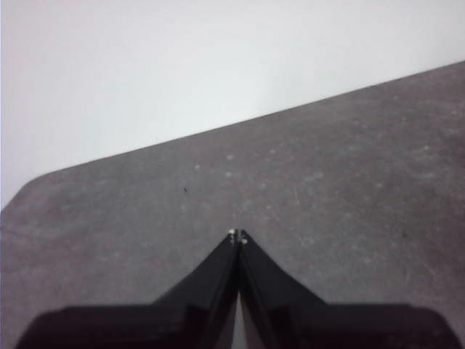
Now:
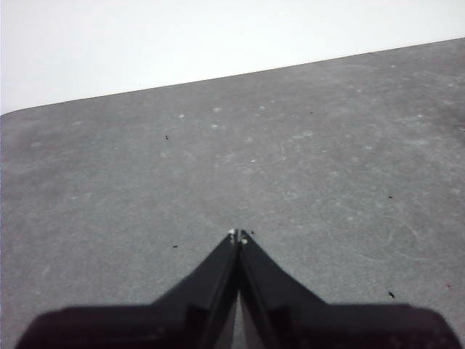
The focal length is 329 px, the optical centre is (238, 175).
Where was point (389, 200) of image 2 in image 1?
[403, 238]
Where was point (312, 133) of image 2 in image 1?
[322, 174]
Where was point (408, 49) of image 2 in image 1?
[409, 78]
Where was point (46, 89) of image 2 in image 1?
[72, 152]
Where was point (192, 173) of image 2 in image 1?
[212, 224]
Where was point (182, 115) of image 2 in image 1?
[197, 166]
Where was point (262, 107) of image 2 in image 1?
[273, 151]
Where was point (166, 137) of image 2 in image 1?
[185, 190]
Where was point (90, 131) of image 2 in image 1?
[114, 190]
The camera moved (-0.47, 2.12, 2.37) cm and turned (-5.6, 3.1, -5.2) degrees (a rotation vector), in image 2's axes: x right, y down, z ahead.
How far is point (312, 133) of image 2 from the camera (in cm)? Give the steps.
In image 1: (322, 174)
Lens distortion: small
Without the rotation = (322, 174) rotated by (5.6, -3.1, 5.2) degrees = (305, 149)
Parallax in y = 149 - 133 = 16 px
Pixels from centre = 149 - 175 = -26 px
Depth = (focal length · move down - pixels from centre · move ahead) / parallax = (329 · 2.12 - (-26) · 2.37) / 16 = (697.48 - (-61.62)) / 16 = 759.1 / 16 = 47.4 cm
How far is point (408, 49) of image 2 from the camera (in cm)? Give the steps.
In image 1: (409, 78)
Lens distortion: small
Without the rotation = (409, 78) rotated by (5.6, -3.1, 5.2) degrees = (401, 61)
Parallax in y = 61 - 49 = 12 px
Pixels from centre = 61 - 175 = -114 px
Depth = (focal length · move down - pixels from centre · move ahead) / parallax = (329 · 2.12 - (-114) · 2.37) / 12 = (697.48 - (-270.18)) / 12 = 967.66 / 12 = 80.6 cm
